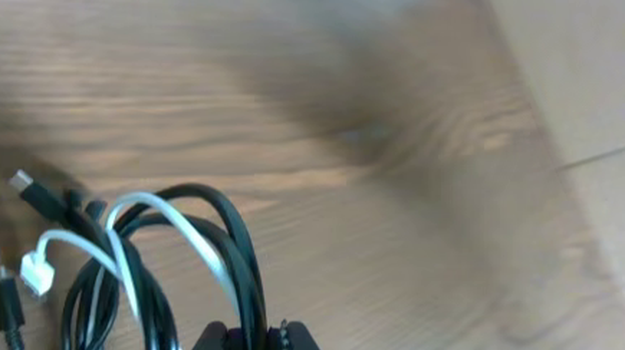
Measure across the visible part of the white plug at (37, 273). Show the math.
True size ≈ 1.9 cm
Edges: (23, 256), (49, 287)
Size in the image = √((49 − 23)² + (287 − 256)²) = 40 px
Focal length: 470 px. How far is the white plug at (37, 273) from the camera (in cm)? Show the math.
Depth = focal length × true size ÷ size in the image = 470 × 1.9 ÷ 40 = 22.3 cm
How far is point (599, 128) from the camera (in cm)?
71.8
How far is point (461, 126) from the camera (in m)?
0.58
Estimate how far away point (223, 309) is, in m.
0.29
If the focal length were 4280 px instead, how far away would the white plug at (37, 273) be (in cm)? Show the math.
Depth = focal length × true size ÷ size in the image = 4280 × 1.9 ÷ 40 = 203.3 cm
